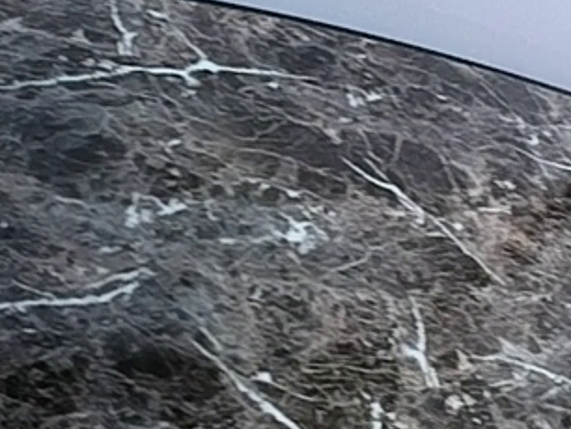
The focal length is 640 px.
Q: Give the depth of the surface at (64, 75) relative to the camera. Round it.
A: 43 centimeters
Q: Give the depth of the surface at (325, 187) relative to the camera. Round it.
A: 48 centimeters
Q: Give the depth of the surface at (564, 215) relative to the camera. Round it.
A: 62 centimeters
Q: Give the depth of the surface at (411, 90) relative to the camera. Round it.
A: 61 centimeters
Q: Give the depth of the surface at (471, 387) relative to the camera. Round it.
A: 44 centimeters
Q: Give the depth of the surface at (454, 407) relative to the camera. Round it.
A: 42 centimeters
